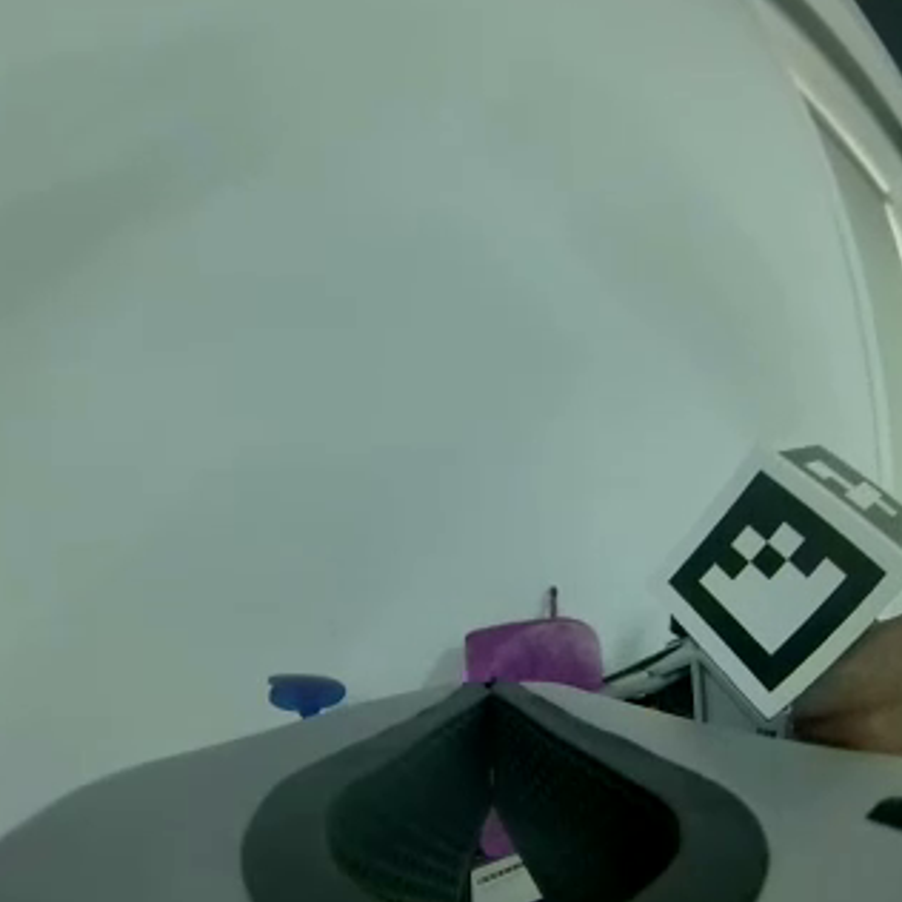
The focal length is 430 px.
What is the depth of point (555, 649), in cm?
24.9
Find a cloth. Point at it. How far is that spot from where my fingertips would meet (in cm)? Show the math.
Where the fingertips would meet: pixel (498, 662), depth ~ 11.0 cm
Cloth: pixel (532, 652), depth ~ 25.0 cm
Forward = object depth - fingertip depth = 25.0 - 11.0 = 14.0 cm
Right of the fingertips ~ 3.1 cm
Down from the fingertips ~ 6.2 cm
Straight-line distance = sqrt(forward**2 + right**2 + down**2) = sqrt(14.0**2 + 3.1**2 + 6.2**2) = 15.6 cm
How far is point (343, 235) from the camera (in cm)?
26.7
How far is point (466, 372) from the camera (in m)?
0.29
